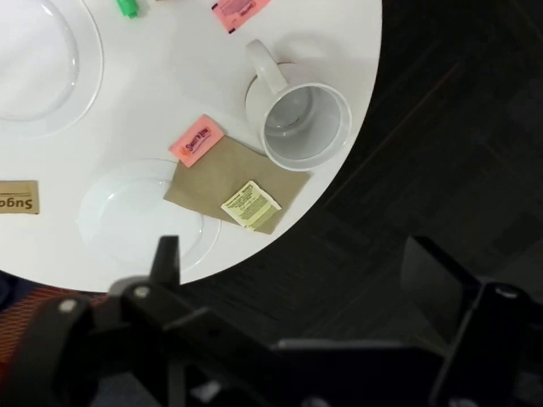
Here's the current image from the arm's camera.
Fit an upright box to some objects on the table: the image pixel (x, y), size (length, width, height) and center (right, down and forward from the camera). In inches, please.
1. white mug: [301, 121]; [5.0, 3.4, 4.5]; [0.2, -4.1, 17.3] in

